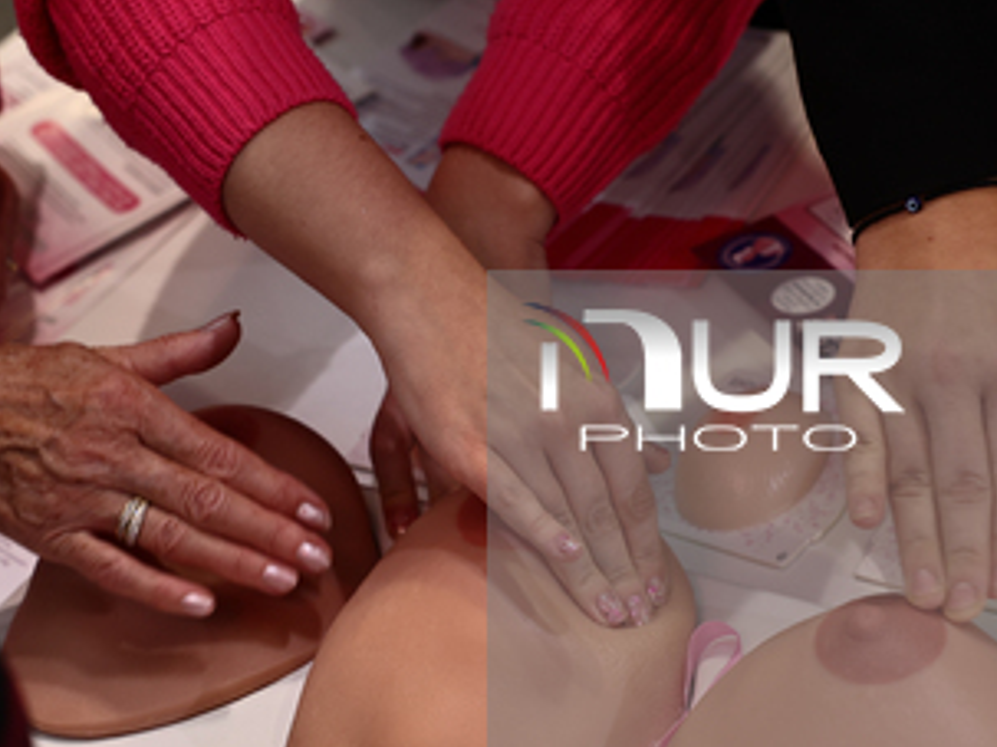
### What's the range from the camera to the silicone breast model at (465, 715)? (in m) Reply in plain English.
Along the camera's viewing axis, the silicone breast model at (465, 715) is 0.802 m out.

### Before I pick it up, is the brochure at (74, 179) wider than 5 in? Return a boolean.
false

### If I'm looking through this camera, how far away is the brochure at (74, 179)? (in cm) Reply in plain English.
The brochure at (74, 179) sits 120.1 cm from the camera.

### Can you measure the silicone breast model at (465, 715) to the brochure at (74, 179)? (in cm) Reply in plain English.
The silicone breast model at (465, 715) and the brochure at (74, 179) sit about 53.0 cm from each other.

